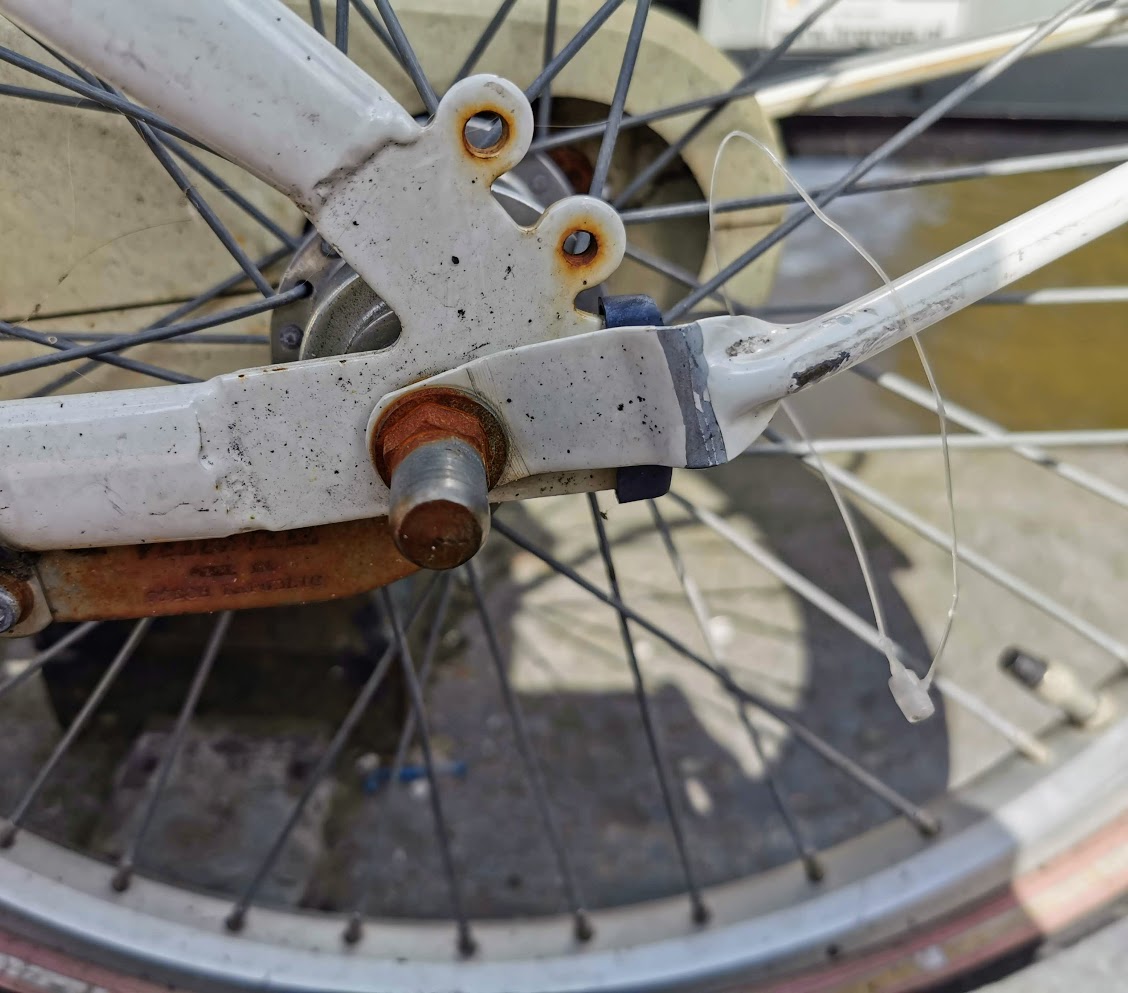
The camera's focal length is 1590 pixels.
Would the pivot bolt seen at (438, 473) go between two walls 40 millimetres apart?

Yes.

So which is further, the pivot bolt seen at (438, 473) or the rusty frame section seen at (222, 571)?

rusty frame section

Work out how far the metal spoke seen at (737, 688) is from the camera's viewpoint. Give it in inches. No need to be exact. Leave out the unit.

15

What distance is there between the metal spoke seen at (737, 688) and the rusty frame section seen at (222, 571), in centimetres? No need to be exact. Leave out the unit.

14

